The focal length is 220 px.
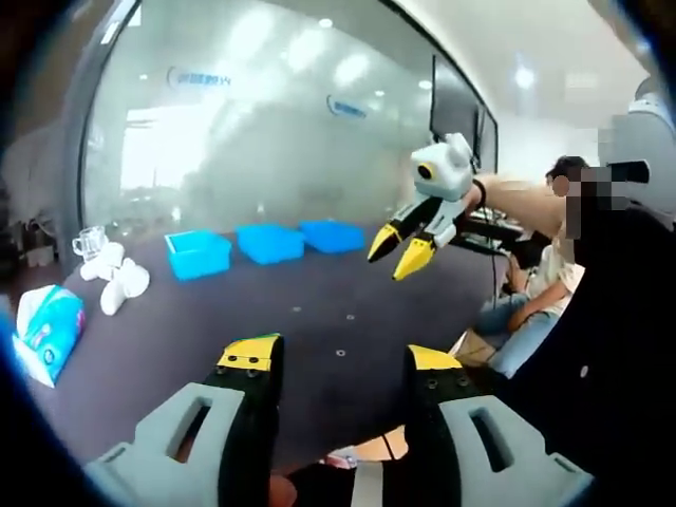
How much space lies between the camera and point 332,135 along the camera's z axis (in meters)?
0.858

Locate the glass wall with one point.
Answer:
(254, 128)

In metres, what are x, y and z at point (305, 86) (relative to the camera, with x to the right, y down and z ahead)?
(-0.153, -0.628, 0.709)

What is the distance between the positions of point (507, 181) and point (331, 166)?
2.411 ft

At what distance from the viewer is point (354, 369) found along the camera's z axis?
0.195 m

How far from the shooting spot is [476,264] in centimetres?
53.8

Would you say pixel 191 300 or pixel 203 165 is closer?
pixel 191 300

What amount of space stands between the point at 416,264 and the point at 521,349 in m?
0.812

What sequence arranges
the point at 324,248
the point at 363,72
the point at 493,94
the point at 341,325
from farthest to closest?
the point at 493,94 → the point at 363,72 → the point at 324,248 → the point at 341,325

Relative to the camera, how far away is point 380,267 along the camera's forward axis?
1.581 ft

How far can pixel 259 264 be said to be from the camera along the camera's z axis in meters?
0.451

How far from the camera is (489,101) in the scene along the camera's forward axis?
205.0 centimetres

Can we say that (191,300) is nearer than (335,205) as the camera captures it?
Yes

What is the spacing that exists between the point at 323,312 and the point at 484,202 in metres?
0.304

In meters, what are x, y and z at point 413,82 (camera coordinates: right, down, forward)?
(0.433, -1.026, 1.089)

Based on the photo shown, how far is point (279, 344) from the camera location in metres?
0.100

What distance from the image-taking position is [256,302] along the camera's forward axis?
0.989 ft

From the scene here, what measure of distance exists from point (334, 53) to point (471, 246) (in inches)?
39.18
